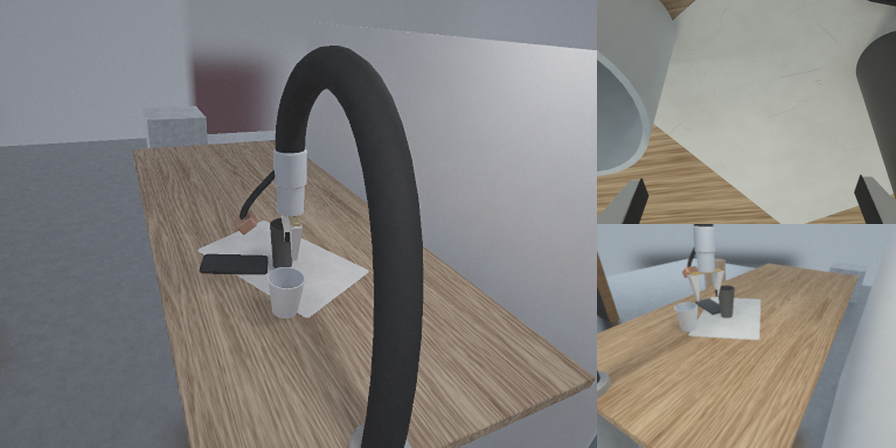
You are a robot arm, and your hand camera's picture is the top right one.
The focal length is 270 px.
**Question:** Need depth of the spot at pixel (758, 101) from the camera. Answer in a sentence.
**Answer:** That's 19.8 cm.

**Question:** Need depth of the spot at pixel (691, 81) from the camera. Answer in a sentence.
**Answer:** The depth is 19.1 cm.

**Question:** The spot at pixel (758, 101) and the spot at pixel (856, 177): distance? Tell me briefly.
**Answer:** roughly 12.3 cm

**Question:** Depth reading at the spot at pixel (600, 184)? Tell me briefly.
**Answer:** About 27.6 cm from the camera.

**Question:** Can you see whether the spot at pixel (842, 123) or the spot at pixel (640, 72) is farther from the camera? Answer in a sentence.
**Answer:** I'd go with the spot at pixel (842, 123).

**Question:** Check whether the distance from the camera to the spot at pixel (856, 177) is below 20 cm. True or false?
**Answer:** false

